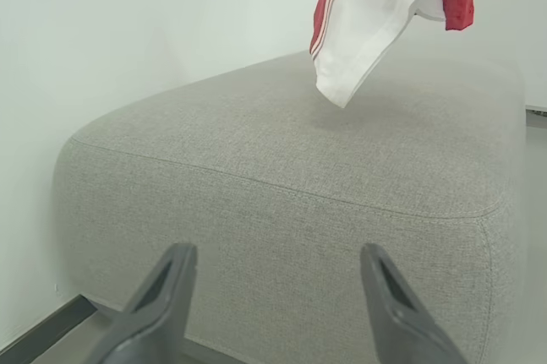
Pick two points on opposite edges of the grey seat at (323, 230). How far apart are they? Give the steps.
True size: about 54.3 cm
Opposite edges: (53, 230), (522, 230)
Apparent size = 522 - 53 = 469 px
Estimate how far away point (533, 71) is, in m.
1.578
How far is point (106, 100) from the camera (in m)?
0.614
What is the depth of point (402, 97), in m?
0.531
